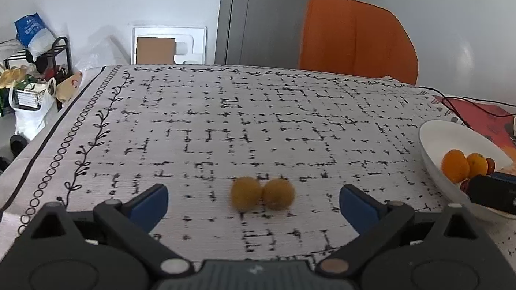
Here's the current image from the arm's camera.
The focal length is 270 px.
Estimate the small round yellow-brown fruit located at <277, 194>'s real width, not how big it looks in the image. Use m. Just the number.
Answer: 0.027
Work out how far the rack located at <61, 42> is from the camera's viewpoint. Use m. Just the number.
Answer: 1.378
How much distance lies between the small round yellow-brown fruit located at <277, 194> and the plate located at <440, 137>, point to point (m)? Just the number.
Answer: 0.278
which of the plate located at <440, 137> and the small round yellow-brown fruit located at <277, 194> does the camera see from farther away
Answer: plate
